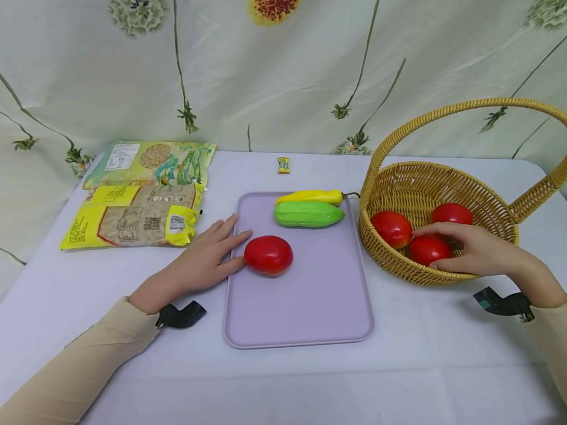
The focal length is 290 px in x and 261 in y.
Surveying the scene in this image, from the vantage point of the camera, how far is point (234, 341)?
40.4cm

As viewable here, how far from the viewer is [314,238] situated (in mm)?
502

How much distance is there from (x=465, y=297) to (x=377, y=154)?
11.81 inches

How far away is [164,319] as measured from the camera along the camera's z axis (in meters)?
0.395

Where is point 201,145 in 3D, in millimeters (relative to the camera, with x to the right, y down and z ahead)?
(-177, -163, 640)

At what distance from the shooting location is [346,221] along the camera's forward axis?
0.524 meters

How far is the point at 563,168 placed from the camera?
1.097ft

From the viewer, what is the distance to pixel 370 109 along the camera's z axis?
20.99 inches

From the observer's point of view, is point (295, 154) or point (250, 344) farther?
point (295, 154)

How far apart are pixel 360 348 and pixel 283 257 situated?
0.593 feet

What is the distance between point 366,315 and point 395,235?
0.470ft

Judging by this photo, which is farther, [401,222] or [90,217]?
[90,217]

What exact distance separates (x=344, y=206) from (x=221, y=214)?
9.11 inches

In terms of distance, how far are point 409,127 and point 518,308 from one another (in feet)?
0.972

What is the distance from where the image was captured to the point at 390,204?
0.553 metres

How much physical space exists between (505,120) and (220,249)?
2.063 feet

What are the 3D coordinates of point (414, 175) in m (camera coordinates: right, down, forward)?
(0.258, -0.080, 0.540)

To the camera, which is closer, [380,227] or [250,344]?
[250,344]

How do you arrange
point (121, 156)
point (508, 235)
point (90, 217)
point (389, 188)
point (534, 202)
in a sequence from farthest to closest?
point (121, 156) → point (389, 188) → point (90, 217) → point (508, 235) → point (534, 202)

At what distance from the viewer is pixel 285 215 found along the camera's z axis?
0.492m

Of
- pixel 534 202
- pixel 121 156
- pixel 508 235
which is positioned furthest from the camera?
pixel 121 156

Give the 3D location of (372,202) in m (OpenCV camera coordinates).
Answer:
(0.175, -0.022, 0.545)

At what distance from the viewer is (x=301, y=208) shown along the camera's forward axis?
19.55 inches
